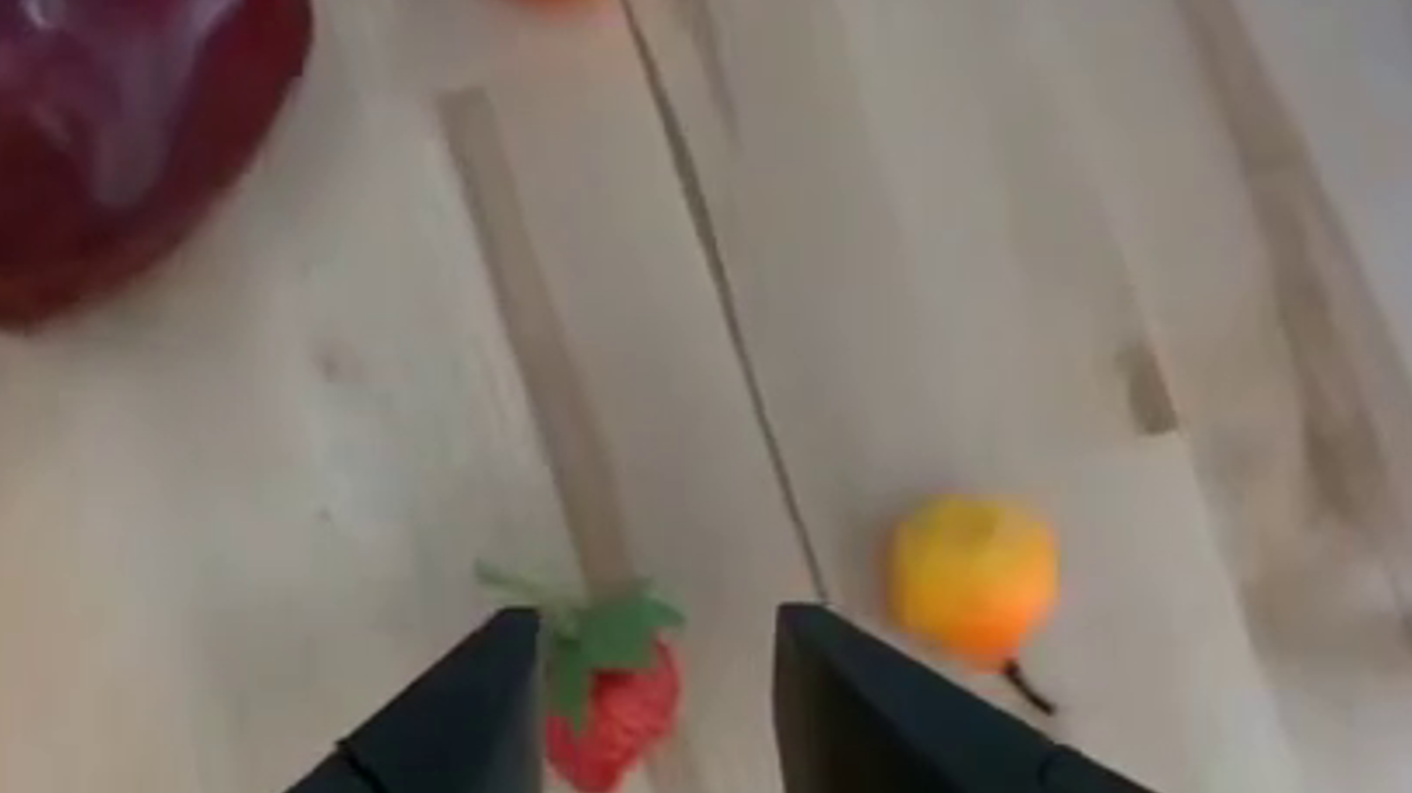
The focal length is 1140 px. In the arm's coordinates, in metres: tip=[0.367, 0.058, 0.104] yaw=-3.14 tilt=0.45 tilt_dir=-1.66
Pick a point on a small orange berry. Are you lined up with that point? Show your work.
Small orange berry: pixel (972, 582)
Going straight down, the gripper lands at: (608, 623)
Error right in the picture ≈ 0.066 m
Error up in the picture ≈ 0.007 m
Picture right, in the arm's axes = (cos(yaw), sin(yaw)) = (cos(-3.14), sin(-3.14)) = (-1.000, -0.002)
Picture up, in the arm's axes = (-sin(yaw), cos(yaw)) = (0.002, -1.000)
Move = error right × picture right + error up × picture up = 0.066 × (-1.000, -0.002) + 0.007 × (0.002, -1.000) = (-0.066, -0.007) m
New position = tip + move = (0.367, 0.058) + (-0.066, -0.007) = (0.301, 0.051) m
Length of the move = √((-0.066)² + (-0.007)²) = 0.066 m
Lined up (within 0.02 m)? 0.066 ≥ 0.02, so no
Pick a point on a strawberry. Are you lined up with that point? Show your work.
Strawberry: pixel (613, 700)
Going straight down, the gripper lands at: (608, 623)
Error right in the picture ≈ 0.000 m
Error up in the picture ≈ -0.013 m
Picture right, in the arm's axes = (cos(yaw), sin(yaw)) = (cos(-3.14), sin(-3.14)) = (-1.000, -0.002)
Picture up, in the arm's axes = (-sin(yaw), cos(yaw)) = (0.002, -1.000)
Move = error right × picture right + error up × picture up = 0.000 × (-1.000, -0.002) + (-0.013) × (0.002, -1.000) = (0.000, 0.013) m
New position = tip + move = (0.367, 0.058) + (0.000, 0.013) = (0.367, 0.071) m
Length of the move = √(0.000² + 0.013²) = 0.013 m
Lined up (within 0.02 m)? 0.013 < 0.02, so yes
